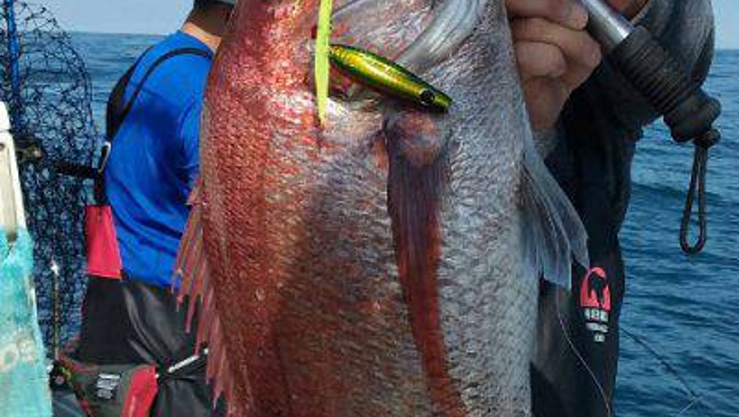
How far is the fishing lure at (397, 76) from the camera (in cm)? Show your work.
Opposite edges: (328, 53), (450, 106)
Real span ≈ 16.9 cm
Span in the image = √((450 - 328)² + (106 - 53)²) = 133 px
Focal length ≈ 1130 px
Depth = focal length × real span / span in the image = 1130 × 16.9 / 133 = 143.6 cm
